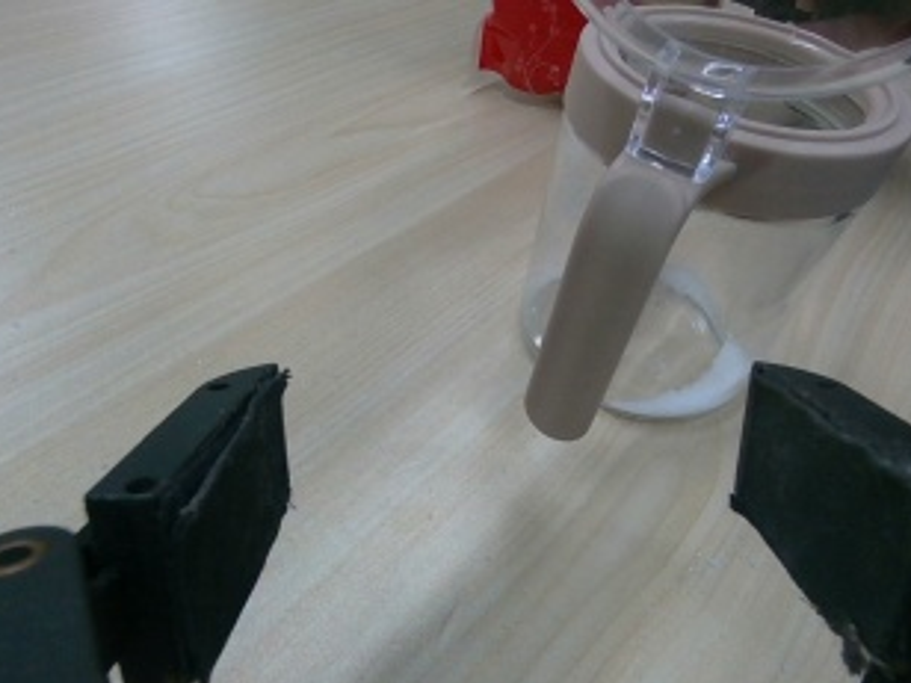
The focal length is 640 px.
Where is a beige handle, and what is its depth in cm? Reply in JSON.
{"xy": [646, 199], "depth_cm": 12.1}
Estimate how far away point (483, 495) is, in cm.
17.4
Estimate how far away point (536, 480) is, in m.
0.179
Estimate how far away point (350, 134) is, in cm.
29.0
